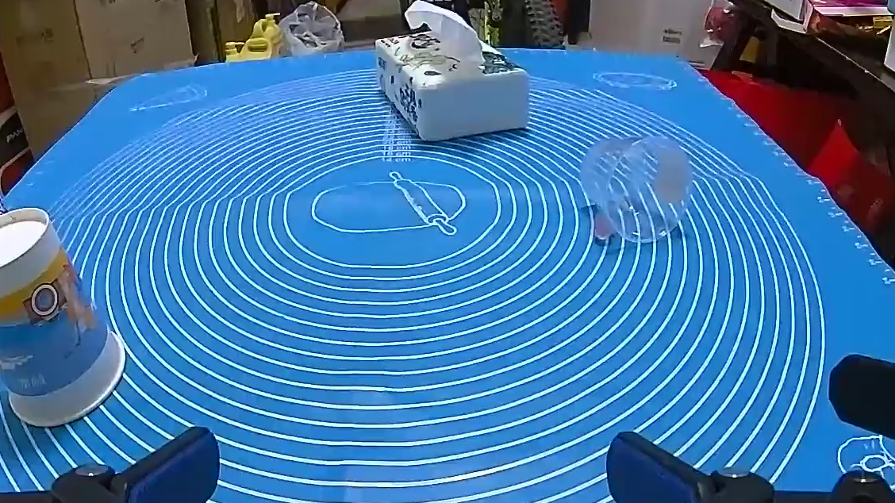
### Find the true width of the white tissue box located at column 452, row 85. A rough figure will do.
About 9 cm

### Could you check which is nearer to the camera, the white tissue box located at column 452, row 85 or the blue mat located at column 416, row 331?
The blue mat

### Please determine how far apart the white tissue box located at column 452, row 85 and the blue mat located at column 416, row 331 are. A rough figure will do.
About 22 cm

